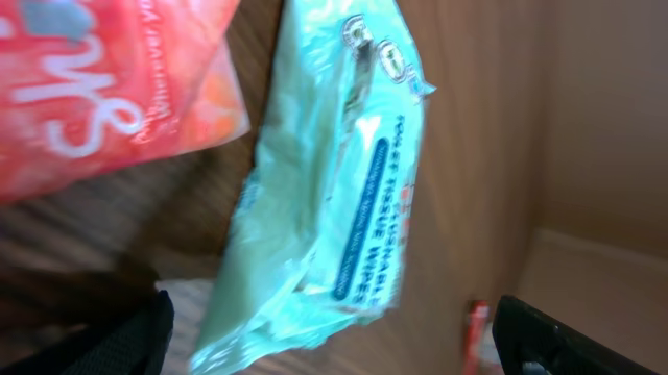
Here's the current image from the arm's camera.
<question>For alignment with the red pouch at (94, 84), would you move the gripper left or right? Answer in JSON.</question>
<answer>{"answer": "left"}</answer>
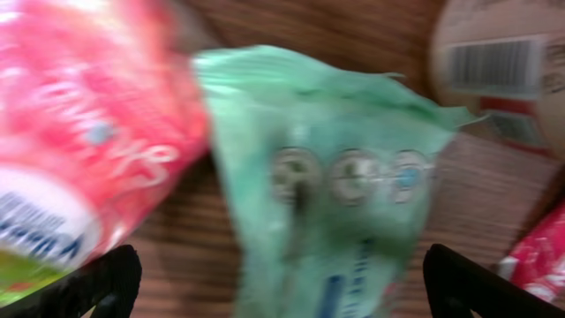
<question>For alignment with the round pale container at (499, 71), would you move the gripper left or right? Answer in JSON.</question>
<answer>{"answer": "right"}</answer>
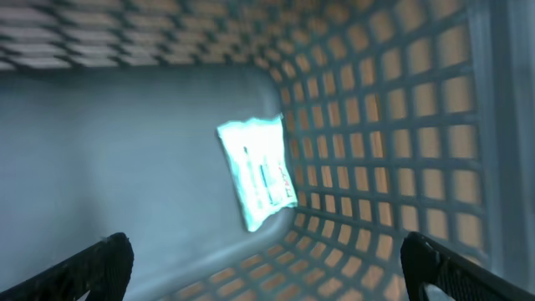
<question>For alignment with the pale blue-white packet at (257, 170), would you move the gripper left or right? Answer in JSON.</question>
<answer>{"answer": "left"}</answer>
